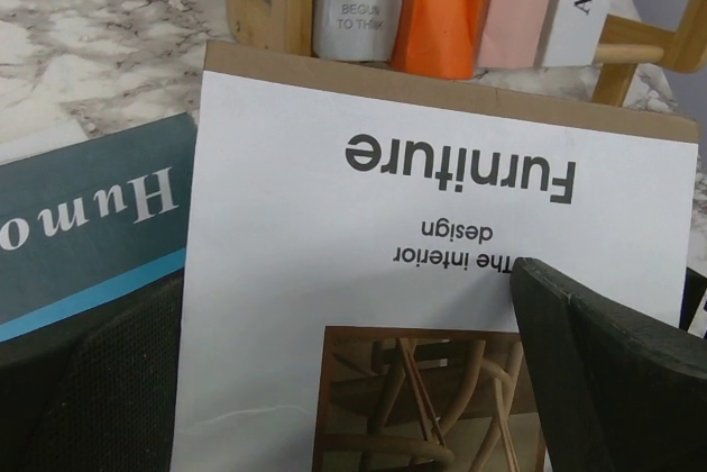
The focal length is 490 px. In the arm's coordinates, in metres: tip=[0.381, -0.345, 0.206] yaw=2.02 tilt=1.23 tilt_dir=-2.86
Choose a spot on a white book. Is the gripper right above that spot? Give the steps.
White book: at (559, 50)
Where the gripper would land: (363, 269)
Offset right in the image ≈ 0.139 m
Offset up in the image ≈ 0.147 m
Image right, in the arm's axes = (cos(yaw), sin(yaw)) = (cos(2.02), sin(2.02)) = (-0.434, 0.901)
Image up, in the arm's axes = (-sin(yaw), cos(yaw)) = (-0.901, -0.434)
Move = offset right × image right + offset up × image up = 0.139 × (-0.434, 0.901) + 0.147 × (-0.901, -0.434) = (-0.193, 0.061) m
Target = tip + move = (0.381, -0.345) + (-0.193, 0.061) = (0.188, -0.284) m
Distance to move = √((-0.193)² + 0.061²) = 0.202 m
Lined up (within 0.02 m)? 0.202 ≥ 0.02, so no
